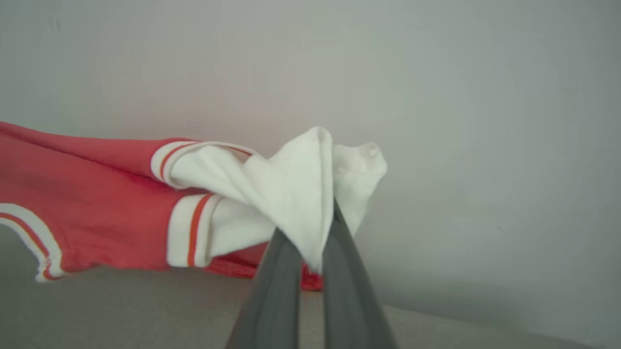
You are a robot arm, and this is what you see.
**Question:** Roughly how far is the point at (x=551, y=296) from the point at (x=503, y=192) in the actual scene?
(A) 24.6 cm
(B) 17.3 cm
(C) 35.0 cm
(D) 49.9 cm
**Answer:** A

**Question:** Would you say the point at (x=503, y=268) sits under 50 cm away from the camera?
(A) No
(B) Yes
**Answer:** B

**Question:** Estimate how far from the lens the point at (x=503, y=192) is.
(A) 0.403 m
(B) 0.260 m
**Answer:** B

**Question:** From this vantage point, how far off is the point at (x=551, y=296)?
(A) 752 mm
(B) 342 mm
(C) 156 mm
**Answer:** B

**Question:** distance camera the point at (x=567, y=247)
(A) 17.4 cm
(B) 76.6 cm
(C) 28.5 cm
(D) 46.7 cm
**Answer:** C

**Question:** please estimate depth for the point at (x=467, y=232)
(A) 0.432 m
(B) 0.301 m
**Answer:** B

